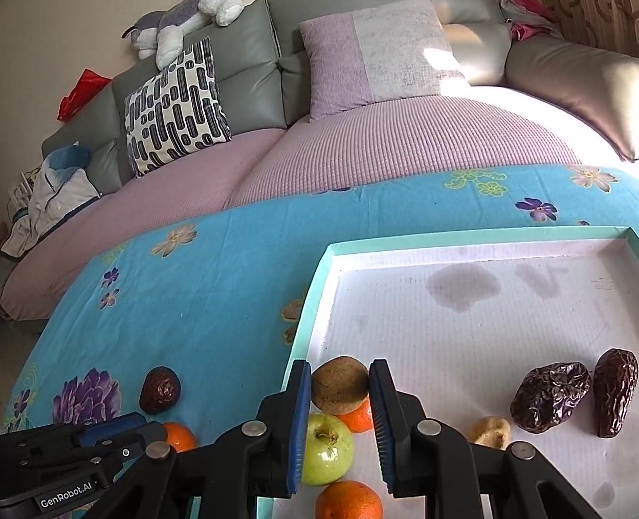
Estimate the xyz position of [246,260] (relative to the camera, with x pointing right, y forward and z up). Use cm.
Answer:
(-8.5, 35.7, -0.1)

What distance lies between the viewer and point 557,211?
0.866 feet

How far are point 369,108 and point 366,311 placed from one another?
22.95 inches

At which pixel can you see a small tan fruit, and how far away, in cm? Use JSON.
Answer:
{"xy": [491, 430], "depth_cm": 12.8}

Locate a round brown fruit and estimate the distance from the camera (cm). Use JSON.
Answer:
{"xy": [340, 385], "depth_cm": 11.6}

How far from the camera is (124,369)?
28.2 cm

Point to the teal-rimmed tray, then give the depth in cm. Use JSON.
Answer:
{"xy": [322, 285], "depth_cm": 25.5}

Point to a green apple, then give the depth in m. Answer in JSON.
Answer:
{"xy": [328, 448], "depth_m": 0.132}

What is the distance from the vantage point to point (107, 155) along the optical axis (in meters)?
1.13

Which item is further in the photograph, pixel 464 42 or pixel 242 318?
pixel 464 42

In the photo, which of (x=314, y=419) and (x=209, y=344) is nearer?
(x=314, y=419)

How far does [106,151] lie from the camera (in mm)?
1128

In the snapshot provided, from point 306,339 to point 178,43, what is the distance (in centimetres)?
122.6

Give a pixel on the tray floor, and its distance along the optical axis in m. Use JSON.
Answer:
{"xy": [491, 305], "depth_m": 0.211}

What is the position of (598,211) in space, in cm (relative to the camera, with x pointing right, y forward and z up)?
(30.7, 24.3, 6.3)

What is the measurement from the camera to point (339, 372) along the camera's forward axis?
119 millimetres

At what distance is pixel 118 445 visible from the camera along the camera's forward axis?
138 millimetres

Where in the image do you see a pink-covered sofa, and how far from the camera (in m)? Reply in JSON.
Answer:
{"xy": [389, 141], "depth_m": 0.496}

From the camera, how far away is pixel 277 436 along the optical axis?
0.08m

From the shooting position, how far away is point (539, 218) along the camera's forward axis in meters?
0.27

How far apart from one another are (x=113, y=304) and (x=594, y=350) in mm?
550

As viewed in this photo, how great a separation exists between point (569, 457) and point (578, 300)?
126 mm
